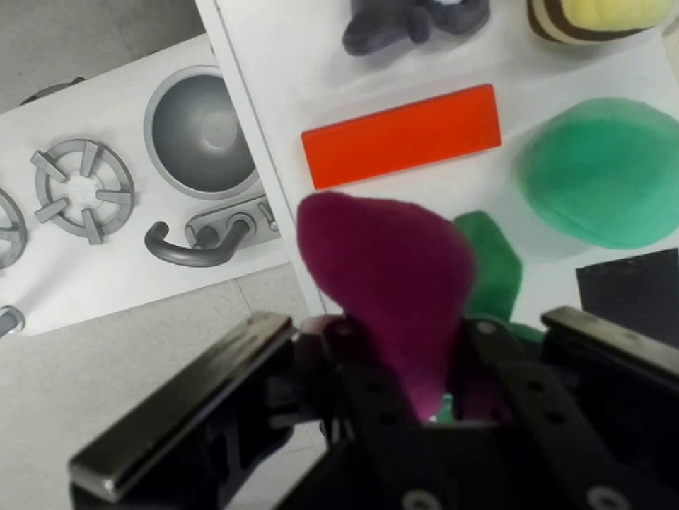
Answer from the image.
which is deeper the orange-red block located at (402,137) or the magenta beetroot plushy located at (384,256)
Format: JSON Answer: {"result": "orange-red block"}
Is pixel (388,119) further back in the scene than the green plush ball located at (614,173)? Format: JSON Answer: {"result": true}
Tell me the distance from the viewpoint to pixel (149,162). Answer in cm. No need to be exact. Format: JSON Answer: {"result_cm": 65}
